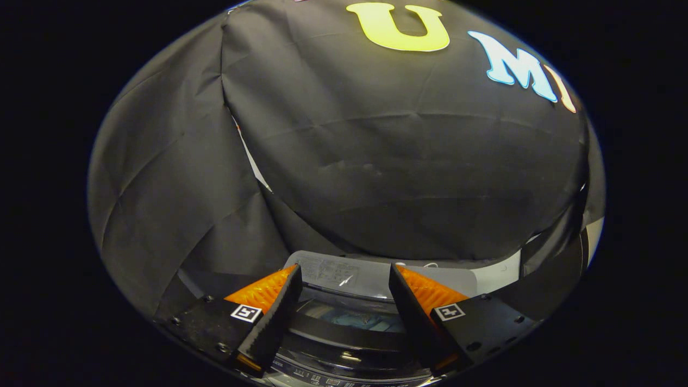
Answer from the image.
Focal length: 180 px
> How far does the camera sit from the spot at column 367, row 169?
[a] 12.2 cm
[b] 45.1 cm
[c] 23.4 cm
[b]
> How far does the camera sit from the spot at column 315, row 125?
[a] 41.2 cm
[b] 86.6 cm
[a]
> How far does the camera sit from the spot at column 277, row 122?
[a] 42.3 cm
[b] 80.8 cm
[a]
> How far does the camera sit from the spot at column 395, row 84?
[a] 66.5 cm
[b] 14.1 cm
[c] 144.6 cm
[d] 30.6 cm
[d]
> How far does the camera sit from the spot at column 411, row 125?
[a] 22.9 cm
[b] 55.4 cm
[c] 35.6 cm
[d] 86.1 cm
[c]
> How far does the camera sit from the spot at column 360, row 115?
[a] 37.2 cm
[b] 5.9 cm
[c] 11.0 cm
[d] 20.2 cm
[a]
